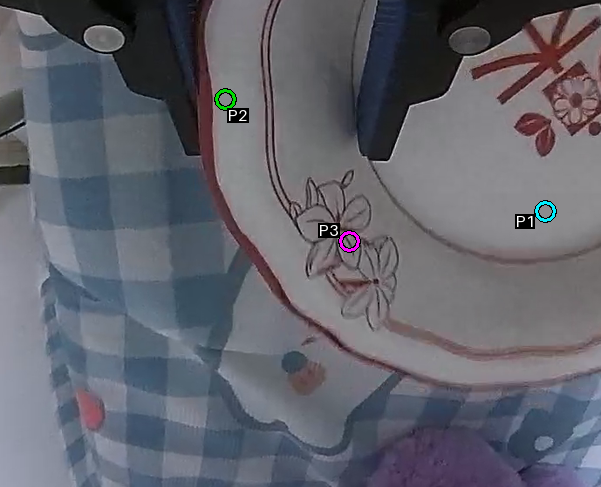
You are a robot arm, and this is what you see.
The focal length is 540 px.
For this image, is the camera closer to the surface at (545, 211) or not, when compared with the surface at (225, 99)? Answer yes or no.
No

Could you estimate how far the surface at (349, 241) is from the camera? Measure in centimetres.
12.9 centimeters

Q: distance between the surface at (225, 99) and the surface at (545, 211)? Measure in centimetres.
9.8 centimeters

